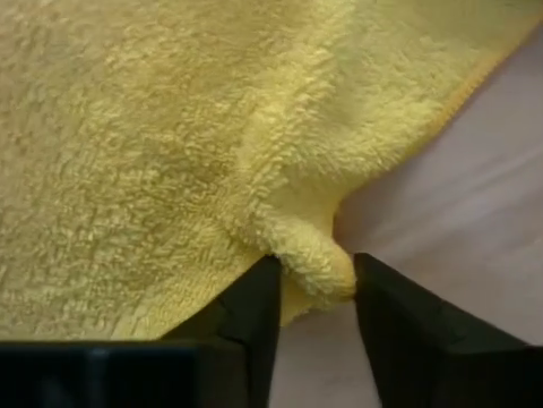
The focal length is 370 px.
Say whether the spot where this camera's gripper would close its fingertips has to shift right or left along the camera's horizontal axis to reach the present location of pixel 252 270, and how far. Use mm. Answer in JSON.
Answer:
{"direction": "left", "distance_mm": 20}

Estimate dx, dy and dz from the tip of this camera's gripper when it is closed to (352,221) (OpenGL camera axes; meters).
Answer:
(0.013, 0.014, -0.019)

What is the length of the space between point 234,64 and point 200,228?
0.055 meters

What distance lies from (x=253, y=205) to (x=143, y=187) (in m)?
0.039

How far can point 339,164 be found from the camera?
111 mm

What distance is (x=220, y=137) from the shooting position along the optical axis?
12.0 cm

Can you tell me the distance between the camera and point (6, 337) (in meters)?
0.128

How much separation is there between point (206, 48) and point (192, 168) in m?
0.040

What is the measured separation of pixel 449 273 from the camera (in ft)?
0.406

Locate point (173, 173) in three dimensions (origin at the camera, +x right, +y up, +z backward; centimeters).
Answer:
(-3.2, 1.0, -12.1)

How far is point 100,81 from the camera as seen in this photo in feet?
0.408

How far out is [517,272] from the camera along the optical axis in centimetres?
12.0

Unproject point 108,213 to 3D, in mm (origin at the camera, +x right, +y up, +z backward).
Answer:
(-54, -3, -123)

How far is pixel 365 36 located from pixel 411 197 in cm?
5.5

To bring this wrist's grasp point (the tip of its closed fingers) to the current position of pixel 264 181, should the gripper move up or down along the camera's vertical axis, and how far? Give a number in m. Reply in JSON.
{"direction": "up", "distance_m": 0.026}

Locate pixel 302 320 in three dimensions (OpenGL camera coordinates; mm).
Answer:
(11, -41, -129)

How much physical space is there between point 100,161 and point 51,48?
0.136ft

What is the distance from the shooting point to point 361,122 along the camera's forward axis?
114mm

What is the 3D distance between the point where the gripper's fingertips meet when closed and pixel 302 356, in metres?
0.042

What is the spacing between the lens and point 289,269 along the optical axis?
10.4 cm

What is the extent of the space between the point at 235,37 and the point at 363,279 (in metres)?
0.087

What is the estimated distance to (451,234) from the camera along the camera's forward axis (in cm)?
12.4
